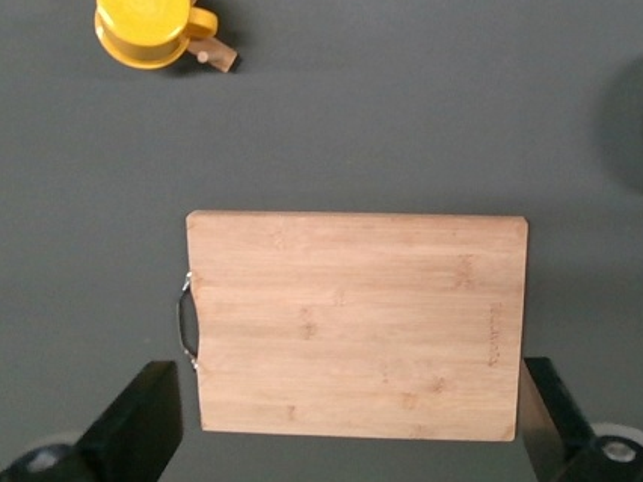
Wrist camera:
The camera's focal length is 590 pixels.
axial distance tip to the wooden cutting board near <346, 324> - 41.2 centimeters
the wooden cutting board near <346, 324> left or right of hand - left
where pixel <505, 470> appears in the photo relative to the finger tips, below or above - below
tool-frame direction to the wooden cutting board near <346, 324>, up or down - down
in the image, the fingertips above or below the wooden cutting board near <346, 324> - below
